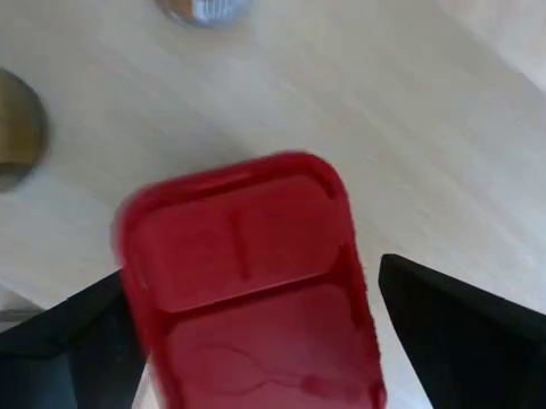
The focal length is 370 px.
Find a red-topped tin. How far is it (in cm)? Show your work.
Location: (243, 273)
Opposite edges: (136, 320), (362, 274)
Span in the image = sqrt((362 - 136)^2 + (320 - 274)^2) = 231 px
Physical span ≈ 4.6 cm
Distance from the camera = focal length * physical span / span in the image = 370 * 4.6 / 231 = 7.4 cm
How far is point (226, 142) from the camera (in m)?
0.150
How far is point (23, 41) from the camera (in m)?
0.141
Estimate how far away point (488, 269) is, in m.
0.164
